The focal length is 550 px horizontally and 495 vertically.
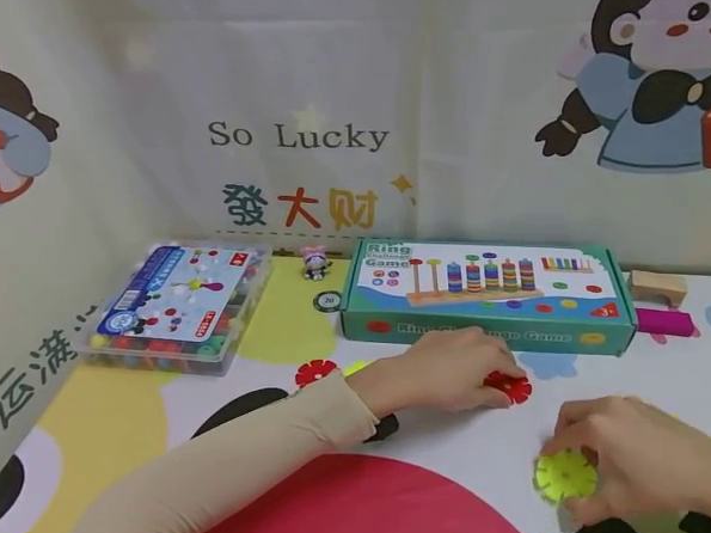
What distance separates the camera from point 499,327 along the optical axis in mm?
583

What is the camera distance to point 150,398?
1.887 feet

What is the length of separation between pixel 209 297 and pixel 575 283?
0.416 metres

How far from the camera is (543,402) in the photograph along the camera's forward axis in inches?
21.51

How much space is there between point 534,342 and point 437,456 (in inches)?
6.92

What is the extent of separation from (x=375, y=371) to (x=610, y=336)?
0.273 m

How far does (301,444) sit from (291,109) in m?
0.410

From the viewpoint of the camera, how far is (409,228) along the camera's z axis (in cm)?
71.7

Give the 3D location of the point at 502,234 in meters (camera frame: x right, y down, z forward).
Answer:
(0.183, -0.044, 0.682)

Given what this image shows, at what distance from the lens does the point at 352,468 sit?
19.62 inches

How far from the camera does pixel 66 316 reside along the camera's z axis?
75.1 centimetres

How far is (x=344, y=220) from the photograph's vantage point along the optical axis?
0.723 m

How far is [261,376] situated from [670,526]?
15.58 inches

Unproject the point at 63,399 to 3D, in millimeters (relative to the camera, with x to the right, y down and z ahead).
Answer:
(-304, 155, 586)

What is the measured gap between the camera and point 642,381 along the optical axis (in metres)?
0.557

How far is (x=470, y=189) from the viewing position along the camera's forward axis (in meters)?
0.653

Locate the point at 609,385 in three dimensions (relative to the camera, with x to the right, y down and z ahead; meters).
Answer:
(0.261, 0.136, 0.557)

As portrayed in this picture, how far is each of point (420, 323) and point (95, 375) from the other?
35.8 cm
